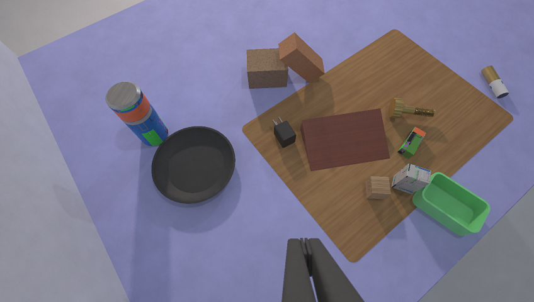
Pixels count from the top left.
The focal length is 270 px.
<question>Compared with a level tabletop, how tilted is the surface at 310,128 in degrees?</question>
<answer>about 20°</answer>
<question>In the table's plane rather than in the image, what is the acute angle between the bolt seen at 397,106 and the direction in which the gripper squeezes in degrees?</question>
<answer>about 11°</answer>
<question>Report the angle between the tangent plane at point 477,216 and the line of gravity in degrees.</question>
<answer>about 1°</answer>
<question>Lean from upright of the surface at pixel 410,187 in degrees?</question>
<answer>about 0°</answer>
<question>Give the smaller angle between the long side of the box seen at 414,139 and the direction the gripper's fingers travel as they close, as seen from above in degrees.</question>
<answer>about 52°</answer>
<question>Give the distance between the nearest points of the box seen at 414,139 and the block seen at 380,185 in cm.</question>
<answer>about 7 cm</answer>
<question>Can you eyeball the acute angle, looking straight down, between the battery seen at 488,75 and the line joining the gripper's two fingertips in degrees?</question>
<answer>about 83°</answer>
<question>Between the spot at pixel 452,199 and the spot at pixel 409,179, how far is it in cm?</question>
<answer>about 11 cm</answer>
